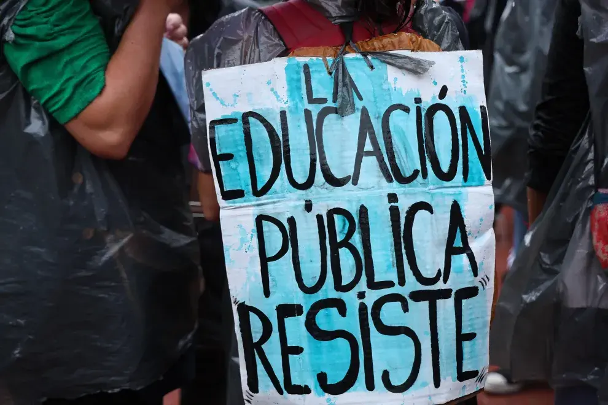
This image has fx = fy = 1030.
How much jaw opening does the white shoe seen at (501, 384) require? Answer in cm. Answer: About 8.3 cm
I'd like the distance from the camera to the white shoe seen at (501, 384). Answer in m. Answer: About 3.682 m
